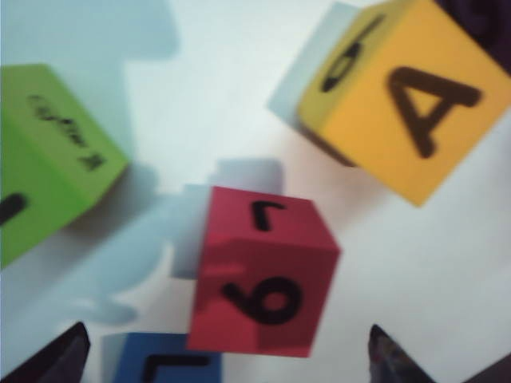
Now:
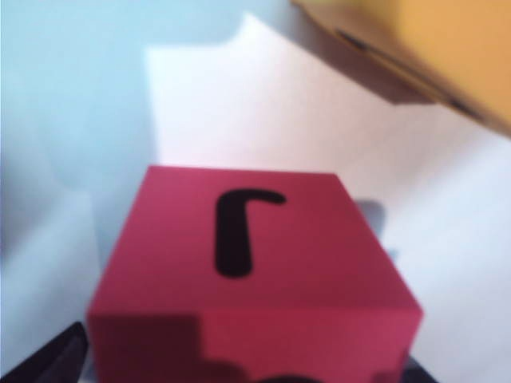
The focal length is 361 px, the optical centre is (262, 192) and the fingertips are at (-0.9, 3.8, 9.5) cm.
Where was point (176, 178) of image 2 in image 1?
[226, 190]
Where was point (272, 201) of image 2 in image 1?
[278, 207]
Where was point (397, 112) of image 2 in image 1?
[346, 171]
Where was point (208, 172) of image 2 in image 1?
[245, 192]
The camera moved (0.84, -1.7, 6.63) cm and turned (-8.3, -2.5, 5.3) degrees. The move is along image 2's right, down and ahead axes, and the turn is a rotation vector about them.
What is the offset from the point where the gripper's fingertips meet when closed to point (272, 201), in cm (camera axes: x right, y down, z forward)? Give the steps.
Match in image 1: (278, 207)
Lens distortion: small
Corrected for the turn = (278, 207) rotated by (8.3, 2.5, -5.3) degrees = (293, 152)
Parallax in y = 152 - 201 = -49 px
Pixels from centre = 152 - 192 = -40 px
Depth = (focal length × move down - pixels from centre × move ahead) / parallax = (361 × (-1.7) - (-40) × 6.63) / (-49) = (-613.7 - (-265.2)) / (-49) = -348.5 / (-49) = 7.1 cm
Right of the camera = (x - centre x) × depth / focal length = (272 - 262) × 7.1 / 361 = 0.2 cm
Down from the camera = (y - centre y) × depth / focal length = (201 - 192) × 7.1 / 361 = 0.2 cm
Offset = (right, down, depth) - fingertips = (0.2, 0.2, 7.1) - (-0.9, 3.8, 9.5) = (1.1, -3.6, -2.4) cm
If I closed now, would that point be between the fingertips? no
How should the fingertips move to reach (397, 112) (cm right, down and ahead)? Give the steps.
Match in image 1: (346, 171)
Lens distortion: small
Corrected for the turn = (346, 171) rotated by (8.3, 2.5, -5.3) degrees = (360, 108)
Parallax in x = 360 - 397 = -37 px
Pixels from centre = 360 - 262 = 98 px
Depth = (focal length × move right - pixels from centre × move ahead) / parallax = (361 × 0.84 - 98 × 6.63) / (-37) = (303.24 - 649.74) / (-37) = -346.5 / (-37) = 9.4 cm
Right of the camera = (x - centre x) × depth / focal length = (397 - 262) × 9.4 / 361 = 3.5 cm
Down from the camera = (y - centre y) × depth / focal length = (112 - 192) × 9.4 / 361 = -2.1 cm
Offset = (right, down, depth) - fingertips = (3.5, -2.1, 9.4) - (-0.9, 3.8, 9.5) = (4.4, -5.9, -0.1) cm
If I closed now, would that point be between the fingertips? no
